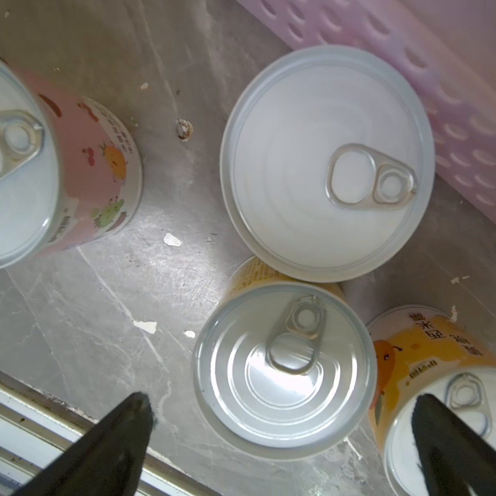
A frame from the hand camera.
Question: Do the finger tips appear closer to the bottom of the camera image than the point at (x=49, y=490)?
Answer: No.

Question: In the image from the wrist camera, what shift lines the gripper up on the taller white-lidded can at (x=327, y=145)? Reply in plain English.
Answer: You'd go 17 millimetres right and 74 millimetres up.

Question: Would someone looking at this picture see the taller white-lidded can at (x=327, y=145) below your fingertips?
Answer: No.

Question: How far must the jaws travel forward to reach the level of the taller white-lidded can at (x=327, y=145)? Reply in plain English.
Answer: That'd be 44 millimetres.

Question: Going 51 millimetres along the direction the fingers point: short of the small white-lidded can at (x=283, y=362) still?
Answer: No.

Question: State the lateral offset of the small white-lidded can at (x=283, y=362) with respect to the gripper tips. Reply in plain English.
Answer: About 2 millimetres right, I think.

